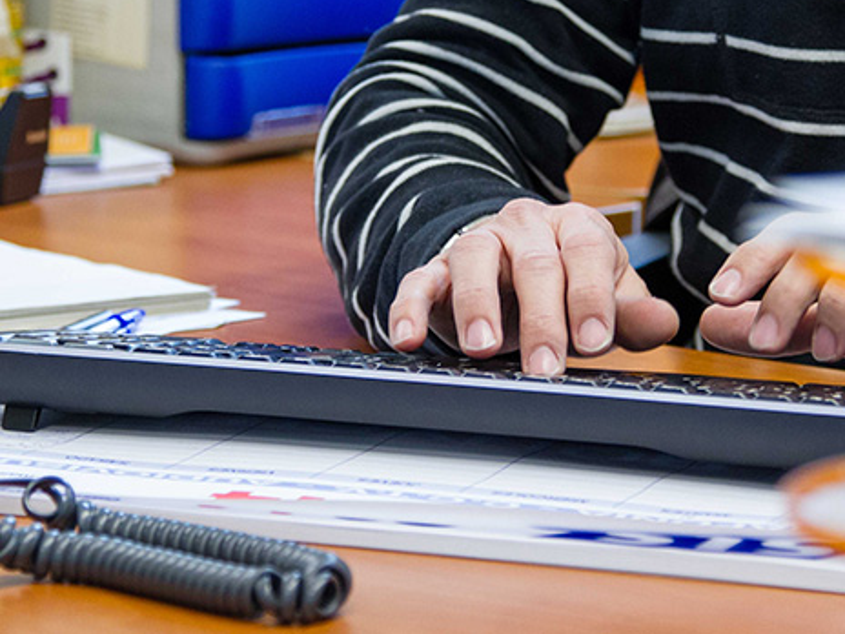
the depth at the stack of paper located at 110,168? Estimated at 5.5 feet.
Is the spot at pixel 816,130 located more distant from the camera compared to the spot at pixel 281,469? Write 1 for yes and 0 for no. 1
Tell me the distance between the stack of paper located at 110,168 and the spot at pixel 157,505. Roughly 2.9 feet in a straight line.
